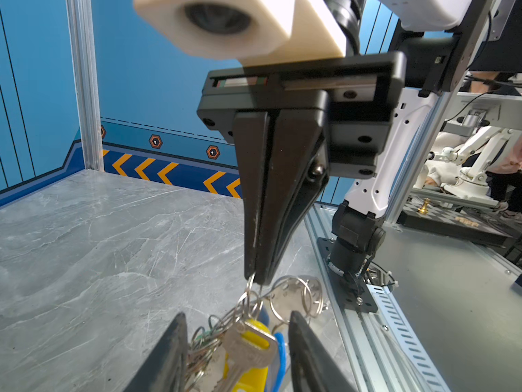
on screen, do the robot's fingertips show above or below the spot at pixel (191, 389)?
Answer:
above
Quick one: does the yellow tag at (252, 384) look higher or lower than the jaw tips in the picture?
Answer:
lower
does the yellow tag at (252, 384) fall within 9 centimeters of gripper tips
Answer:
yes
